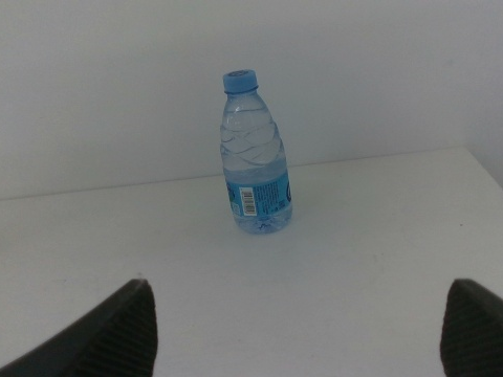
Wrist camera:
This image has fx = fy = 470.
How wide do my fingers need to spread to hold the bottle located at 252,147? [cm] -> I'd put it at 6.2 centimetres.
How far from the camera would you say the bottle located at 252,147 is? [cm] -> It's about 45.1 centimetres away.
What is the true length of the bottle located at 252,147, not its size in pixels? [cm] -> It measures roughly 16.4 centimetres.
